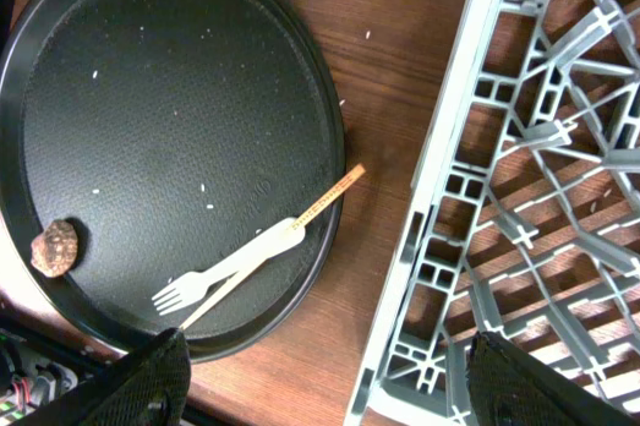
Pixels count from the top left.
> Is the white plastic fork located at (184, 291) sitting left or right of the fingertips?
Left.
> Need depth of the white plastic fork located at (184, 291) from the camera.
366 mm.
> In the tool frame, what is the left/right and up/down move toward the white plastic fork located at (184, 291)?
Left: 136 mm, then down: 154 mm.
